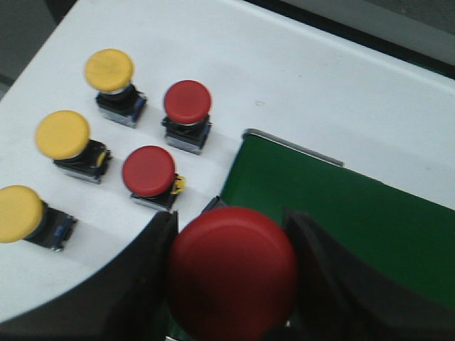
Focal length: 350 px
1. What would you say the width of the red button at (149,167) is in inches? Digits only.
1.4
2. Checking: how far is the red button at (149,167) from the round glossy yellow button at (21,205) in inches? Digits only.
3.4
